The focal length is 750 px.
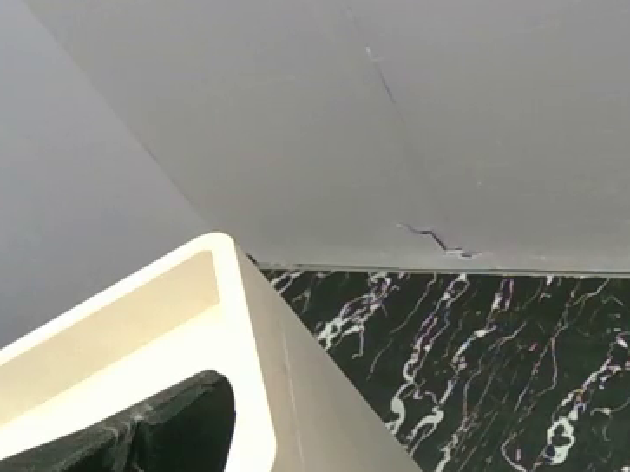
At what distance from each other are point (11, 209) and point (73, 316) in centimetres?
46.1

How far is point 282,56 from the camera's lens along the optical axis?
0.768m

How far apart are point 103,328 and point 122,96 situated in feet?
1.789

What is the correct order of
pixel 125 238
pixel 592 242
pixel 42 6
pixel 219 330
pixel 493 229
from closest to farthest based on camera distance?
pixel 219 330 → pixel 592 242 → pixel 493 229 → pixel 42 6 → pixel 125 238

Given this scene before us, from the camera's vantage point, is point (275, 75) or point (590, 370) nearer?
point (590, 370)

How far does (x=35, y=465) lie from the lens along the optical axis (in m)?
0.101

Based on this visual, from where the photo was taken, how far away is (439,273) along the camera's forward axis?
0.805 metres

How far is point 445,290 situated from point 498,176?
14.4cm

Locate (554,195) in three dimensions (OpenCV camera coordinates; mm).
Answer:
(220, -39, 671)

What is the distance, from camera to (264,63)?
789 millimetres

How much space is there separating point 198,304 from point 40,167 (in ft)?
1.701

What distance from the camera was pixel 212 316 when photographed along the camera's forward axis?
476mm

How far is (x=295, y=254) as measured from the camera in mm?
1006

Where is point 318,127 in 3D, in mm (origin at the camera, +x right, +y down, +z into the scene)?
(8, -111, 809)

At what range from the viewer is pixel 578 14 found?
0.542m

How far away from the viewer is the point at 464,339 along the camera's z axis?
70.6cm

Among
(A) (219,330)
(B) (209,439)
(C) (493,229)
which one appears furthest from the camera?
(C) (493,229)

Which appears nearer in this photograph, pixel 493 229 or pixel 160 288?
pixel 160 288

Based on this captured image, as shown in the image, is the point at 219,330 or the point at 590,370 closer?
the point at 219,330

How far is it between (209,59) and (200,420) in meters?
0.735

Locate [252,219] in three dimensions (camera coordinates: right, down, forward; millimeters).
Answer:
(-74, -20, 1009)

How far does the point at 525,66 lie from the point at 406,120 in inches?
5.91

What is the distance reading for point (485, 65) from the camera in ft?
2.048
